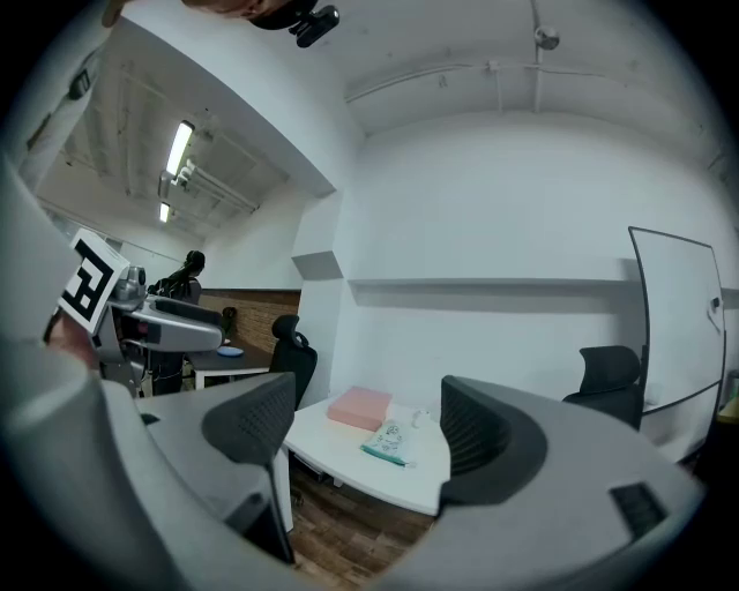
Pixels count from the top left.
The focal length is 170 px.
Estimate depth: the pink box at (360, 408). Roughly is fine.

70 centimeters

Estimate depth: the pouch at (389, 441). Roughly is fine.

51 centimeters

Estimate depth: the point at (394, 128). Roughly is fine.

138 centimeters

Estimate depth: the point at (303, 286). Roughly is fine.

133 centimeters

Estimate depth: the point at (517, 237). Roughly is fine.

74 centimeters

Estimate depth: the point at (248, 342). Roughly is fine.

190 centimeters

